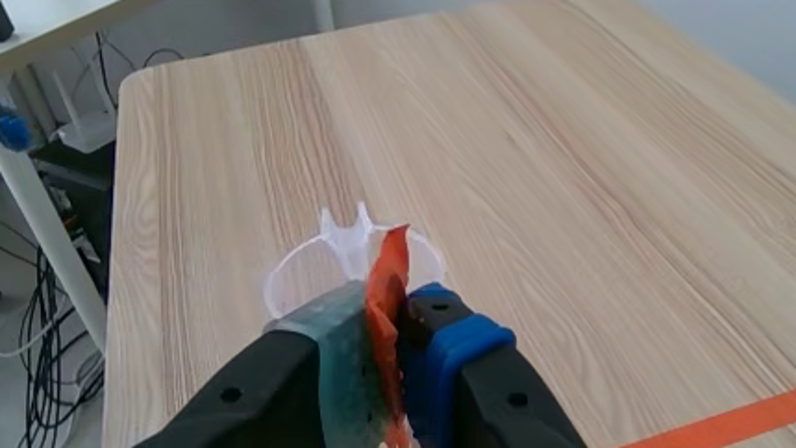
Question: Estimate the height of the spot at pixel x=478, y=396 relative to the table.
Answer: 262 millimetres.

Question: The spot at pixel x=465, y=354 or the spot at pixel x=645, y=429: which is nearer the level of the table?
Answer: The spot at pixel x=645, y=429.

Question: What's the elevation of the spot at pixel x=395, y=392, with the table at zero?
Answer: 239 millimetres.

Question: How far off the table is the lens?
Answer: 332 millimetres.

